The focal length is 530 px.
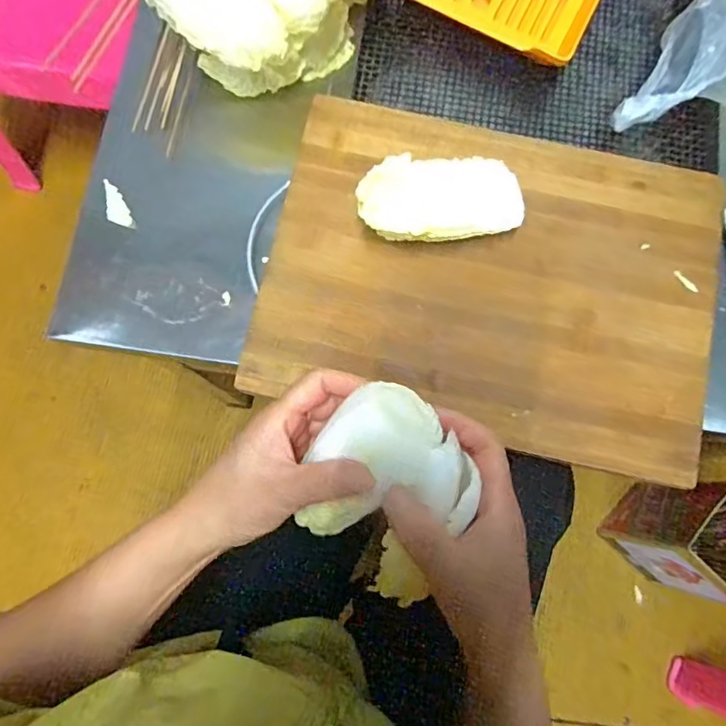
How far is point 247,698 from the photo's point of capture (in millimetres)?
262

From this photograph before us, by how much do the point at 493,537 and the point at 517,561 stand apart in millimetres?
20

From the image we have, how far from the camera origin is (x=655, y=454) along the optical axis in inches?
16.21

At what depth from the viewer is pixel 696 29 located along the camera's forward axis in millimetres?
424

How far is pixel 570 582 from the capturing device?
0.876 meters

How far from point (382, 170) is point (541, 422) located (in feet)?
0.775

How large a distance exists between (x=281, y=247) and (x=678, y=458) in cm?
36.6

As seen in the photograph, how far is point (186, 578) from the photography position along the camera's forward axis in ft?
1.028

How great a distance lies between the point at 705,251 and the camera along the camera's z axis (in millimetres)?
452

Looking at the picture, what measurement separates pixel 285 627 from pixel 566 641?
0.660 meters

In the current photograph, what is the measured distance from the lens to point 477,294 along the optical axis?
44.5cm

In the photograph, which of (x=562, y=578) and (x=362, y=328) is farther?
(x=562, y=578)

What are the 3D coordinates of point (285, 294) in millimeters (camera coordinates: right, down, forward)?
(-64, -55, 448)

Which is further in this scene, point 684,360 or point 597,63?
point 597,63

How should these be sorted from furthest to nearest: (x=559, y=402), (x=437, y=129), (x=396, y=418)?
(x=437, y=129), (x=559, y=402), (x=396, y=418)

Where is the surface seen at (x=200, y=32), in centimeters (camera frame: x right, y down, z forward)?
(-12.6, -25.6, 42.8)

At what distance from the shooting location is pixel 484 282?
0.448m

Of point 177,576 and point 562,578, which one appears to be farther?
point 562,578

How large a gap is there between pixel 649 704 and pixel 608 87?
89.6 centimetres

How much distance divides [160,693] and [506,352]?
326mm

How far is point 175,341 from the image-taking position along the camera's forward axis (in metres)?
0.470

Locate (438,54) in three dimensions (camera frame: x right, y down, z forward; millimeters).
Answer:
(80, -319, 561)

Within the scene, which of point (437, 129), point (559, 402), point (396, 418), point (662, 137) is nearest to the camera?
point (396, 418)
